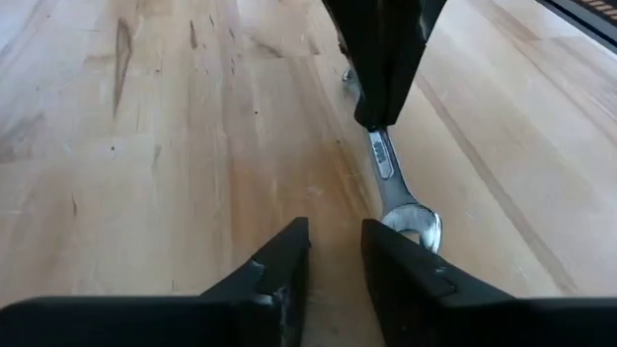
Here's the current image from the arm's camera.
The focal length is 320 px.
Question: Between the spot at pixel (339, 323) and the spot at pixel (328, 42), how far is it?
1. 72.8 cm
2. 16.3 cm
3. 34.5 cm
Answer: 2. 16.3 cm

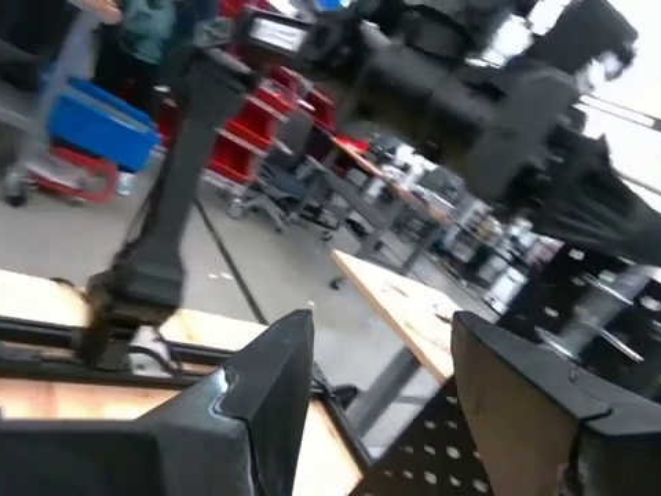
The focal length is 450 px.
Question: Between the spot at pixel (617, 189) and the spot at pixel (500, 259), how far is it?
1. 561.7 cm
2. 868.3 cm
3. 1342.3 cm
Answer: 1. 561.7 cm

